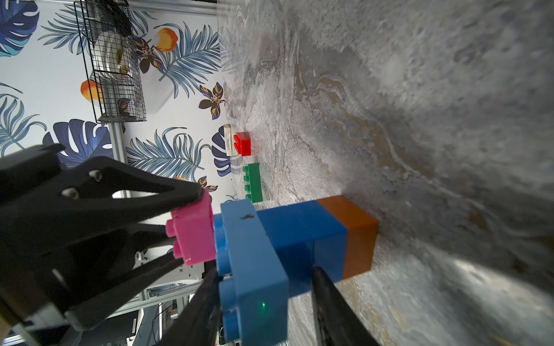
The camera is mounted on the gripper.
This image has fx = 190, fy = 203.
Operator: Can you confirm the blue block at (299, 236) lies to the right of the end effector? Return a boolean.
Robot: True
